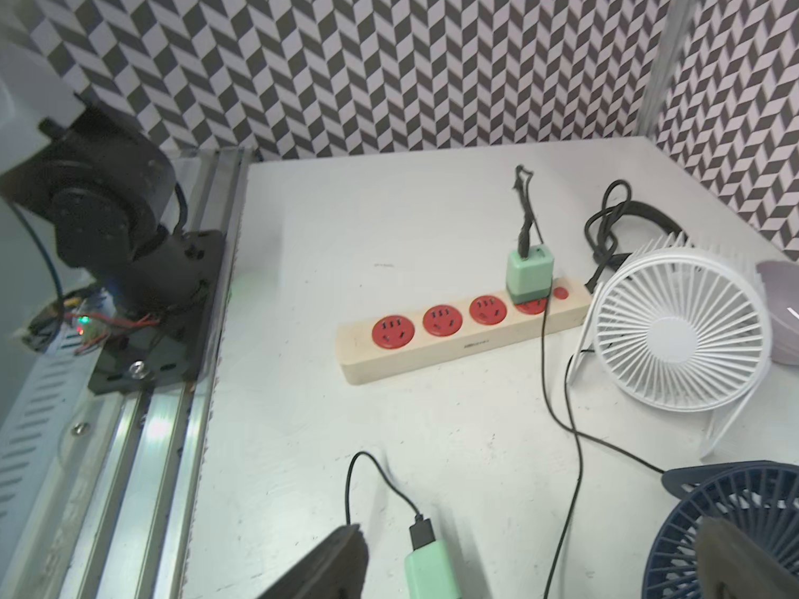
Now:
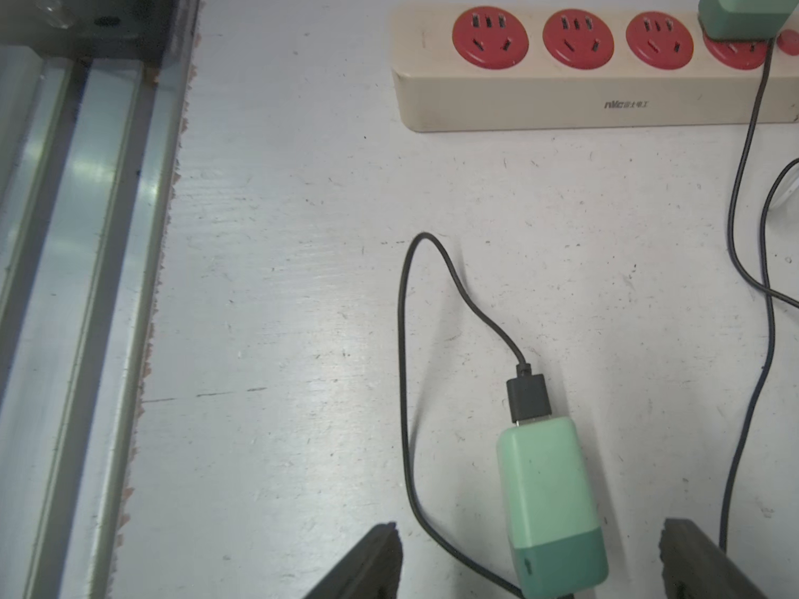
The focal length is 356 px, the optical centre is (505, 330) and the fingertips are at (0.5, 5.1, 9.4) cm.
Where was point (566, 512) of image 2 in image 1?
[440, 593]
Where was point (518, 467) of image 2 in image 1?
[414, 575]
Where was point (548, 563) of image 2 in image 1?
out of view
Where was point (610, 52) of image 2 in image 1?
[460, 323]
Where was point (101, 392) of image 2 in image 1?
out of view
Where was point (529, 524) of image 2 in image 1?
out of view
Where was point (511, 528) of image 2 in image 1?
out of view
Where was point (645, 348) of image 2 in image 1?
[504, 486]
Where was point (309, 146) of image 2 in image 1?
[289, 409]
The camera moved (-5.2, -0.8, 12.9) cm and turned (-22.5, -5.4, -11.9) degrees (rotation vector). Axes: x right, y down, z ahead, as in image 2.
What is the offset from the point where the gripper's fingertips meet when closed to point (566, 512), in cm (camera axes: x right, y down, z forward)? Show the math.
Same point in image 1: (440, 593)
Lens distortion: small
Corrected for the turn = (440, 593) rotated by (22.5, 5.4, 11.9) degrees = (452, 405)
Parallax in x = 452 - 566 = -114 px
Pixels from centre = 452 - 505 = -53 px
Depth = (focal length × move right - pixels from centre × move ahead) / parallax = (356 × (-5.2) - (-53) × 12.9) / (-114) = (-1851.2 - (-683.7)) / (-114) = -1167.5 / (-114) = 10.2 cm
Right of the camera ≈ 1.8 cm
Down from the camera ≈ 4.9 cm
From the fingertips = (right, down, depth) - fingertips = (1.8, 4.9, 10.2) - (0.5, 5.1, 9.4) = (1.3, -0.2, 0.8) cm
Between the fingers? maybe
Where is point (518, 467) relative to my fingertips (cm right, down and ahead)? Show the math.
Same point in image 1: (414, 575)
Lens distortion: small
Corrected for the turn = (414, 575) rotated by (22.5, 5.4, 11.9) degrees = (433, 388)
Parallax in x = 433 - 518 = -85 px
Pixels from centre = 433 - 505 = -72 px
Depth = (focal length × move right - pixels from centre × move ahead) / parallax = (356 × (-5.2) - (-72) × 12.9) / (-85) = (-1851.2 - (-928.8)) / (-85) = -922.4 / (-85) = 10.9 cm
Right of the camera ≈ 0.4 cm
Down from the camera ≈ 3.9 cm
From the fingertips = (right, down, depth) - fingertips = (0.4, 3.9, 10.9) - (0.5, 5.1, 9.4) = (-0.1, -1.2, 1.5) cm
Between the fingers? no
